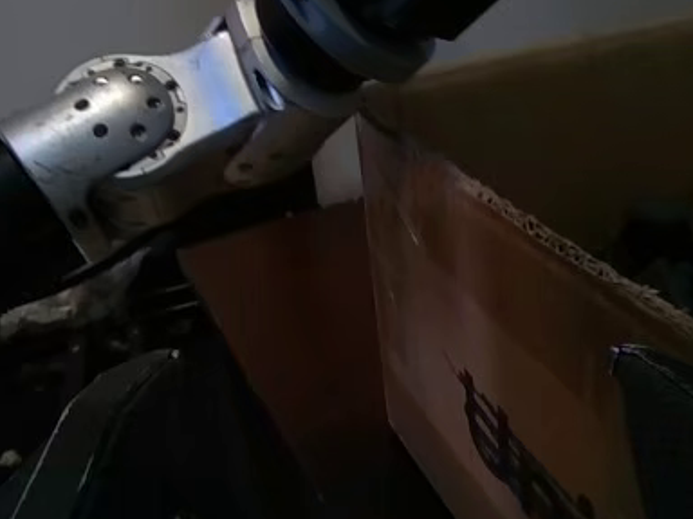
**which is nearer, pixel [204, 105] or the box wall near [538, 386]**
The box wall near [538, 386] is closest.

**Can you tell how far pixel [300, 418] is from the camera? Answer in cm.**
Roughly 40.2 centimeters.

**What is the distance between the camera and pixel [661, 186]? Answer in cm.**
Pixel [661, 186] sits about 37.4 centimeters away.

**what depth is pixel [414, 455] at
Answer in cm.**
35.0 centimeters, roughly.

